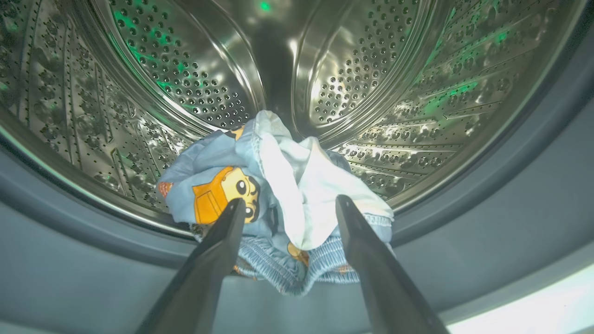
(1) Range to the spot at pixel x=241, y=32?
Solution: 32.1 centimeters
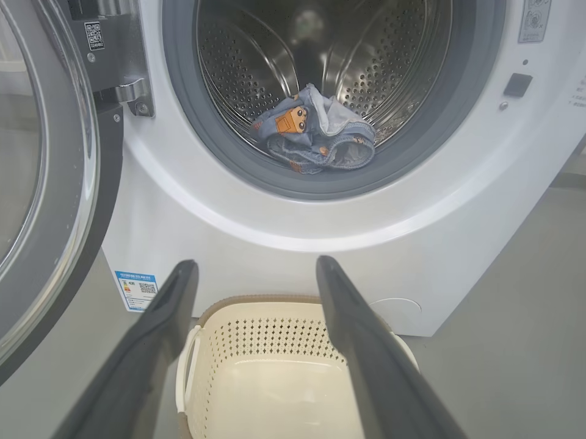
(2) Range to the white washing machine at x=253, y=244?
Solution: 40.9 centimeters
